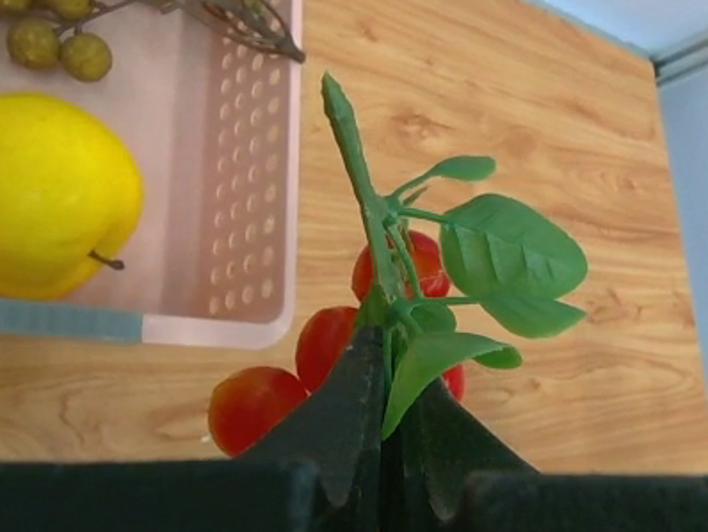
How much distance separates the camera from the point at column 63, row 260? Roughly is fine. The point at column 63, row 260 sits about 27cm away.
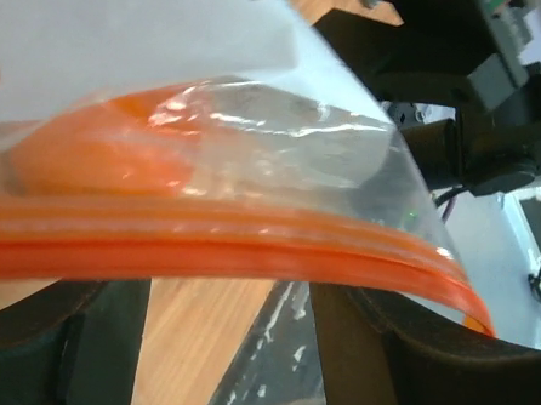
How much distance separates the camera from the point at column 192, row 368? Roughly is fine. The point at column 192, row 368 sits about 26cm away.
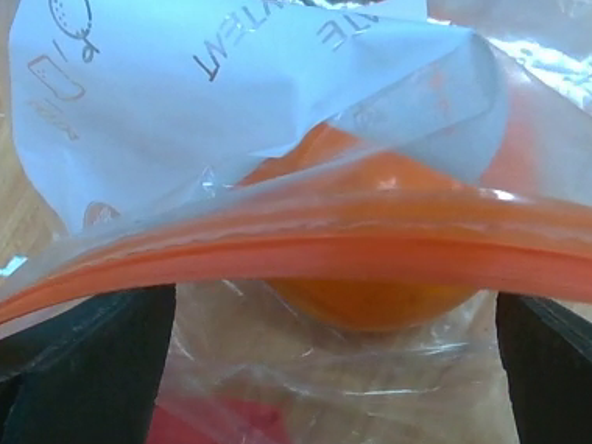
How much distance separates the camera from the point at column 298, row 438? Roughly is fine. The point at column 298, row 438 sits about 18cm away.
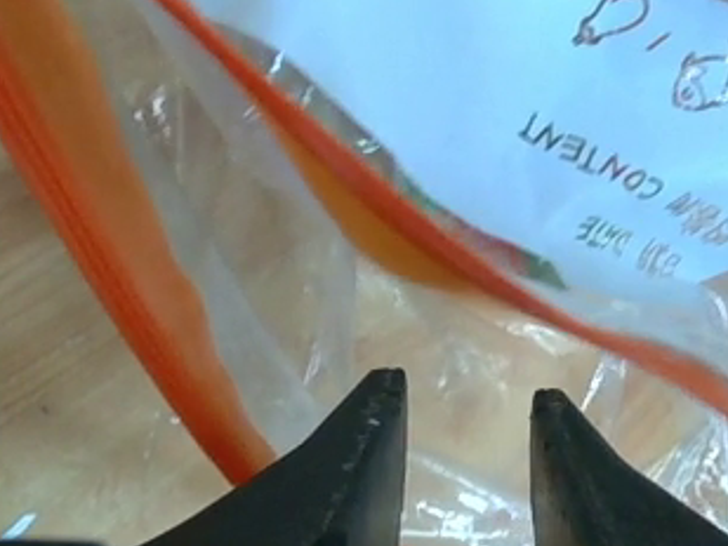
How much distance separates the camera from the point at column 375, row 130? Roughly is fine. The point at column 375, row 130 sits about 14cm away.
